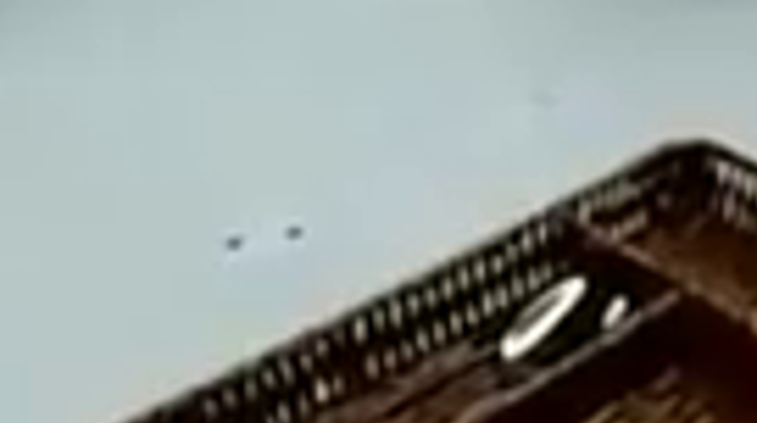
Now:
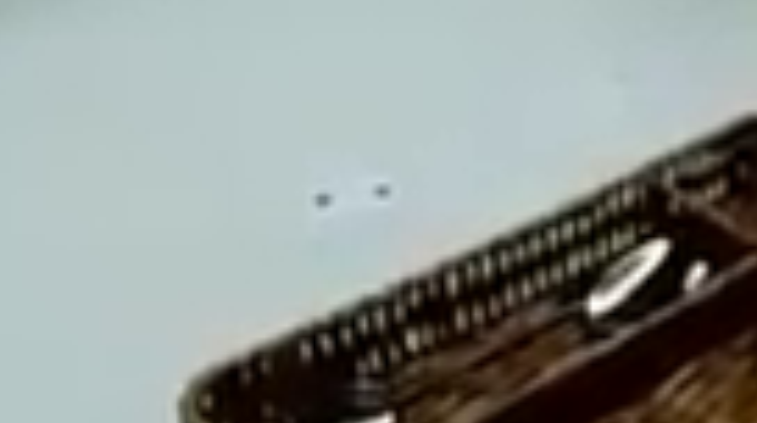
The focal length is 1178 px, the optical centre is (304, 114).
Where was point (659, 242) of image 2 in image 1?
[576, 279]
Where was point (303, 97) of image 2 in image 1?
[217, 135]
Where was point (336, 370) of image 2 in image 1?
out of view
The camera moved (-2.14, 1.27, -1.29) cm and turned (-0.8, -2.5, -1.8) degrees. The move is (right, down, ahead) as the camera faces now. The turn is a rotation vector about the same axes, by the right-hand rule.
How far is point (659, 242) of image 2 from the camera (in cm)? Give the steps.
In image 1: (576, 279)
Lens distortion: too large to triangulate
Depth by eye ≈ 53.5 cm
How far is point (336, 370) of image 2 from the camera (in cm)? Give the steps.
In image 1: out of view, so can't triangulate
Depth by eye ≈ 49.4 cm
